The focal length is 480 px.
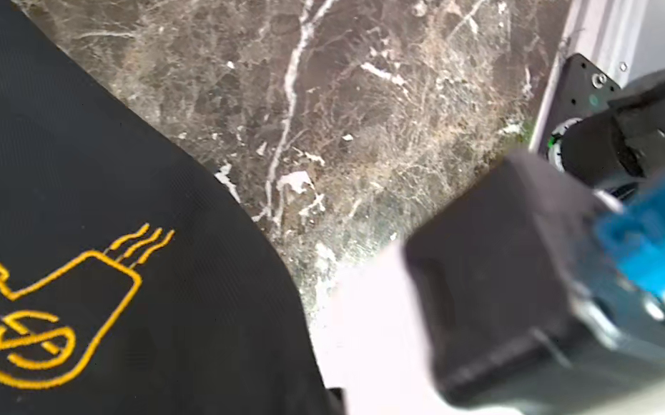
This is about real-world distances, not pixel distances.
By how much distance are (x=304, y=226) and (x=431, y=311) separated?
0.287 m

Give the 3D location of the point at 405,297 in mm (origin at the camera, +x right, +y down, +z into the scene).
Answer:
(11, 13, 75)

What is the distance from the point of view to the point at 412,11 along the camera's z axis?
429 mm

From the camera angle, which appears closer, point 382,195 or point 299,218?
point 299,218

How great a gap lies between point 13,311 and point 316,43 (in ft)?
0.979

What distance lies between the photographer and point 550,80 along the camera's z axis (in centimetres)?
48.3

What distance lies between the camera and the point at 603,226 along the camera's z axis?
71 mm

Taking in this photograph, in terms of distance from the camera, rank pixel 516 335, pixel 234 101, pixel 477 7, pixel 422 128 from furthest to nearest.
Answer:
pixel 477 7, pixel 422 128, pixel 234 101, pixel 516 335

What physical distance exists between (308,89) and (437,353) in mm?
328

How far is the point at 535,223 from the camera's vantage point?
0.064 meters

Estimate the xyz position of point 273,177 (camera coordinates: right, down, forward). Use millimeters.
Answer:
(-44, -19, 352)

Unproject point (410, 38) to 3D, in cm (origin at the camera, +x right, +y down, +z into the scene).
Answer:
(6.4, -13.3, 42.4)

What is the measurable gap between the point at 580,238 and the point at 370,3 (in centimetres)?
38.1

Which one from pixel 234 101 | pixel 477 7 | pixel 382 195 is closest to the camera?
pixel 234 101

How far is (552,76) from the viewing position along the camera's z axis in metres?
0.485

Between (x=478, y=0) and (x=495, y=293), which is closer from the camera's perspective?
(x=495, y=293)

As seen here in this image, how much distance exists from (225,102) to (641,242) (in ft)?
1.031

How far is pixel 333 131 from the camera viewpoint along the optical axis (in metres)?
0.378

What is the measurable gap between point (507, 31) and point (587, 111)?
0.349 ft

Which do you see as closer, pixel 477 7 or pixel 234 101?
pixel 234 101

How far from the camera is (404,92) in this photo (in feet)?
1.349

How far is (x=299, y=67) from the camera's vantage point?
1.235 ft

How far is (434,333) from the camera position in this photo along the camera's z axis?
6.8 centimetres
